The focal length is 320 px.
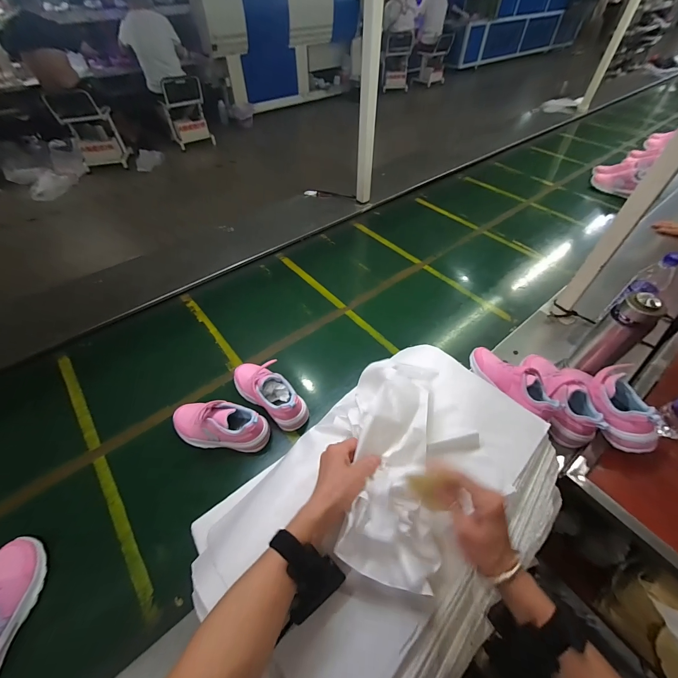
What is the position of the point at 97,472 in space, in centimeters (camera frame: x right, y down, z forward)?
(-50.6, 28.1, 66.3)

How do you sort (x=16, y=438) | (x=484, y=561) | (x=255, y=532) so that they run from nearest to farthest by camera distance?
(x=484, y=561) → (x=255, y=532) → (x=16, y=438)

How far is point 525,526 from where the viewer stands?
0.450 metres

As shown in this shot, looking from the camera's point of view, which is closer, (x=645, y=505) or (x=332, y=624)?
(x=332, y=624)

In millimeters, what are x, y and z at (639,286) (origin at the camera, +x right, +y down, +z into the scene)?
(747, -130, 785)

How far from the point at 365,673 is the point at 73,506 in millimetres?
636

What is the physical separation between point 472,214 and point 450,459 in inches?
52.20

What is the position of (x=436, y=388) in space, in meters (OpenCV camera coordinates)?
(0.178, 0.091, 0.578)

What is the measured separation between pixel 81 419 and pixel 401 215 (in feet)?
4.792

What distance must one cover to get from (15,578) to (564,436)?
101.2 centimetres

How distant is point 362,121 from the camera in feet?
3.563

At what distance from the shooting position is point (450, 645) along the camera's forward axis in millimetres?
362

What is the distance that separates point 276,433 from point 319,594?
374 mm

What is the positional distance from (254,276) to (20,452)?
2.651 ft

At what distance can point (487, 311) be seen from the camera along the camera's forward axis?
970 millimetres

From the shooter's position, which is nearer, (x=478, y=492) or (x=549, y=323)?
(x=478, y=492)

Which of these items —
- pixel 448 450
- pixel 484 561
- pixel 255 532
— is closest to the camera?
pixel 484 561

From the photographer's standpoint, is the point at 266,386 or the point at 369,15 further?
the point at 369,15

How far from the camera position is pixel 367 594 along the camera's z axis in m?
0.380

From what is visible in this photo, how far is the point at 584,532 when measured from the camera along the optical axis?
71.6 centimetres

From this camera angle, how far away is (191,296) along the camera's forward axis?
100.9cm

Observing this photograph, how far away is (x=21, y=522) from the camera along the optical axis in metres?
0.595

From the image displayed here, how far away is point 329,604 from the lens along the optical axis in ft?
1.220
